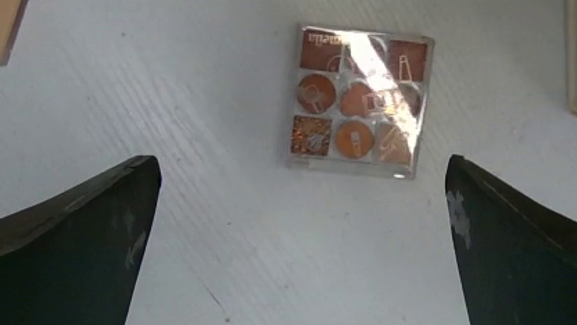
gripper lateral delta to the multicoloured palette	2.4 cm to the right
